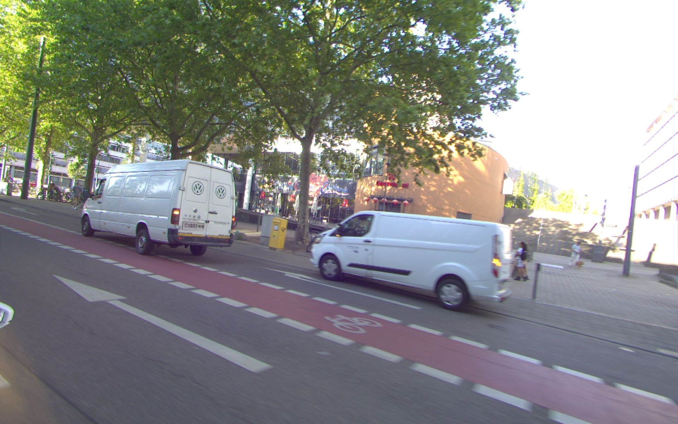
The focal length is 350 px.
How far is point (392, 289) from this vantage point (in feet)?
31.1

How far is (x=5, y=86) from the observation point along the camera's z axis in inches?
1137

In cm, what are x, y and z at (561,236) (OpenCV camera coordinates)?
(2549, 173, 4020)

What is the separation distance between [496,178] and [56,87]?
4295cm

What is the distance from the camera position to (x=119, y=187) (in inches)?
424

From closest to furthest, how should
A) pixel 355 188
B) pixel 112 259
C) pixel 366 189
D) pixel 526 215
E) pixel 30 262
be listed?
pixel 30 262, pixel 112 259, pixel 366 189, pixel 355 188, pixel 526 215

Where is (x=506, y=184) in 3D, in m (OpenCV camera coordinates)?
(20.84, -4.41, 43.81)

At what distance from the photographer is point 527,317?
8.12 m

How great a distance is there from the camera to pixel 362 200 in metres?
40.5

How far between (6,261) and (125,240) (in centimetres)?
611

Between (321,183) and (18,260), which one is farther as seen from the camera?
(321,183)

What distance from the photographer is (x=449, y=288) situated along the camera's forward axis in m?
7.63

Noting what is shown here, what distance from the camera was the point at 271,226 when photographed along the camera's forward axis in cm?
1564

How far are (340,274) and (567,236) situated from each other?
40545mm

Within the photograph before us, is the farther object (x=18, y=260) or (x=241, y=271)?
(x=241, y=271)

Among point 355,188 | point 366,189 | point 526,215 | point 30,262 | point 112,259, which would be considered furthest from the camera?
point 526,215

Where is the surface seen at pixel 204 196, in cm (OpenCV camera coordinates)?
(-354, -62, 910)

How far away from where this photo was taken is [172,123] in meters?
23.2

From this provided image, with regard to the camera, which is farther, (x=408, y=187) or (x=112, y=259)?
(x=408, y=187)

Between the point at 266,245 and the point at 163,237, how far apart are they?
6.86 metres

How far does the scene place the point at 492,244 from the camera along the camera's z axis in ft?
24.1

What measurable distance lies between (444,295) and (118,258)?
794 cm

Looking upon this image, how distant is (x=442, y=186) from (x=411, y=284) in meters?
30.1
